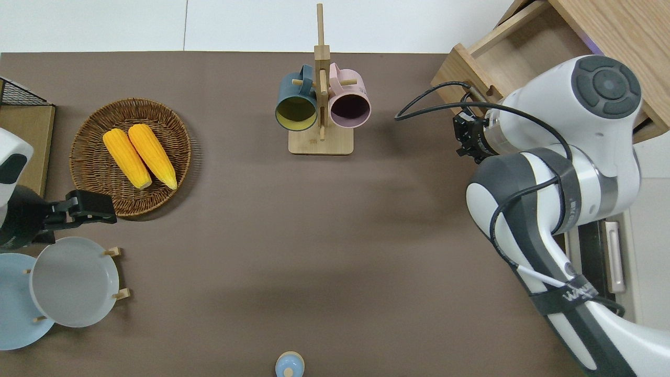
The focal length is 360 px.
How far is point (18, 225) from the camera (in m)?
0.375
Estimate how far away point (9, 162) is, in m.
0.341
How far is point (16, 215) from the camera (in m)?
0.371
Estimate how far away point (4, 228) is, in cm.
36.2
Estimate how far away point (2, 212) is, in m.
0.348
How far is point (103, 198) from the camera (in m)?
0.467
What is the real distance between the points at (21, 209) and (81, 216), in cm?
8.5
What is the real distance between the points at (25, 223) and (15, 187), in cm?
4.0
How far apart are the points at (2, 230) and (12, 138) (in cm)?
9.4
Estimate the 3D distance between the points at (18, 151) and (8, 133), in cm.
2.3
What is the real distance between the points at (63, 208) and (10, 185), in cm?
8.0
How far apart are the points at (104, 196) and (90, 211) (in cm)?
3.6
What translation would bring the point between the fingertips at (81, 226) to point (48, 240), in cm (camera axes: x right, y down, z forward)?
-3.8, 1.8, -1.3
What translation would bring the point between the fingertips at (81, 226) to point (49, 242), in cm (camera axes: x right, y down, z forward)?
-3.6, 2.1, -1.3
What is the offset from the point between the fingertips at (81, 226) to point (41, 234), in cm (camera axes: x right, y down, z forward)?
-4.1, 0.8, -2.2
